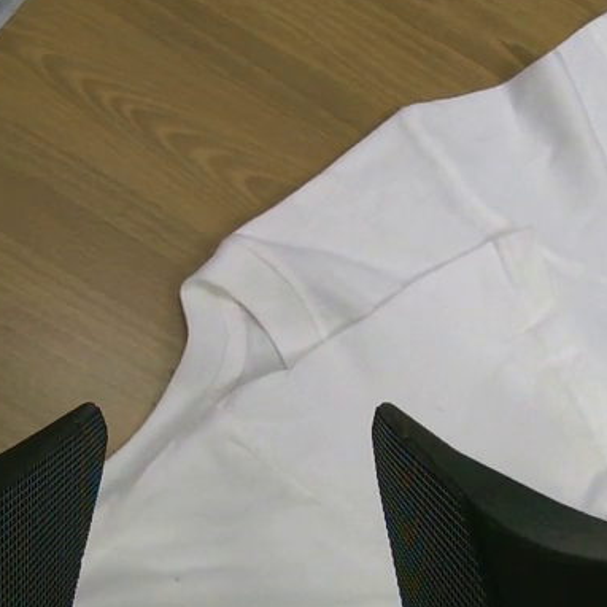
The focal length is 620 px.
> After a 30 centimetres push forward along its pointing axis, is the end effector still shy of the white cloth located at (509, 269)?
no
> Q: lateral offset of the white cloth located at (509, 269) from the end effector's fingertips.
For the white cloth located at (509, 269): 14.3 centimetres right.
